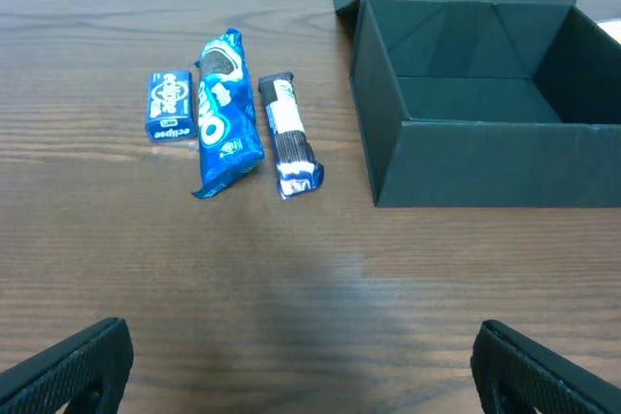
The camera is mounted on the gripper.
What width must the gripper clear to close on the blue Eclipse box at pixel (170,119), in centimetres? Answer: 3.6 centimetres, roughly.
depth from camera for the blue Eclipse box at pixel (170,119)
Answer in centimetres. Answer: It's 30.4 centimetres away.
